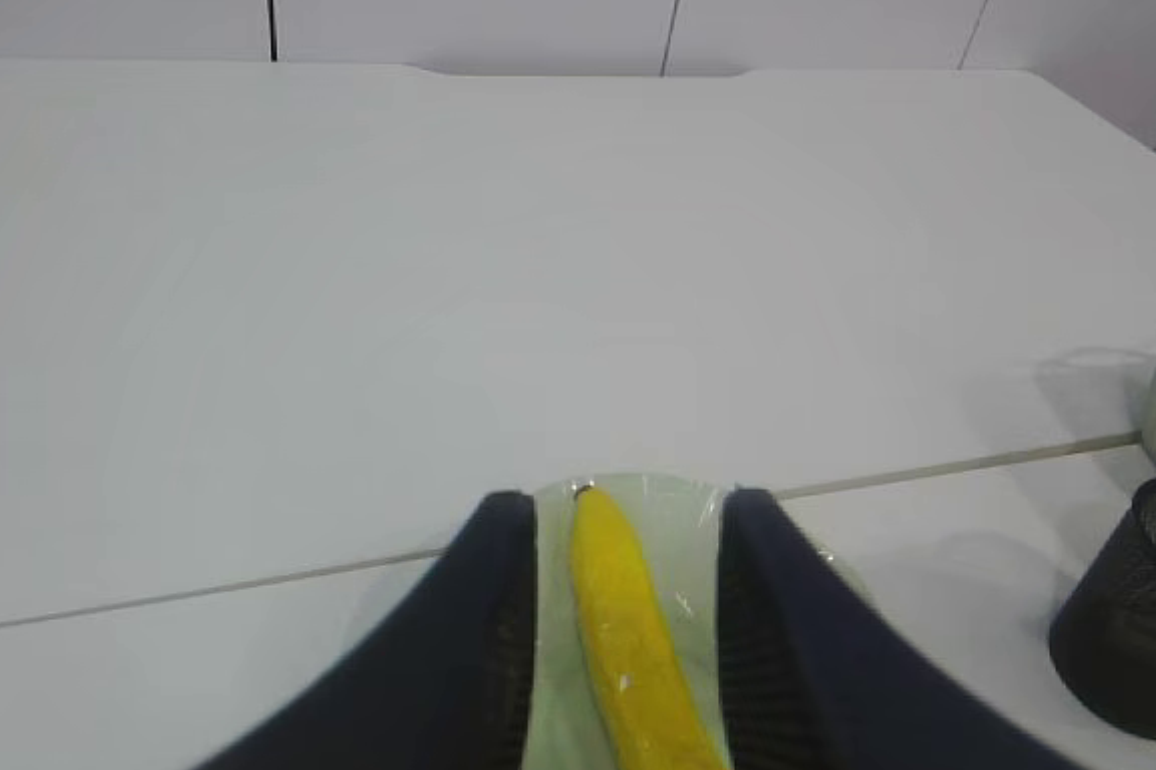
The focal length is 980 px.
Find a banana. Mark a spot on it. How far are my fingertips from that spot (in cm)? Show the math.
Where the fingertips would meet: at (631, 562), depth ≈ 12.0 cm
Banana: at (641, 676), depth ≈ 43.2 cm
Ahead = object depth - fingertip depth = 43.2 - 12.0 = 31.2 cm
Right of the fingertips ≈ 1.0 cm
Down from the fingertips ≈ 13.1 cm
Distance = √(ahead² + right² + down²) = √(31.2² + 1.0² + 13.1²) = 33.9 cm
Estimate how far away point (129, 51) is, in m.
0.90
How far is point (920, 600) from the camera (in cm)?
54.2
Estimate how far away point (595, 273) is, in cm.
74.9
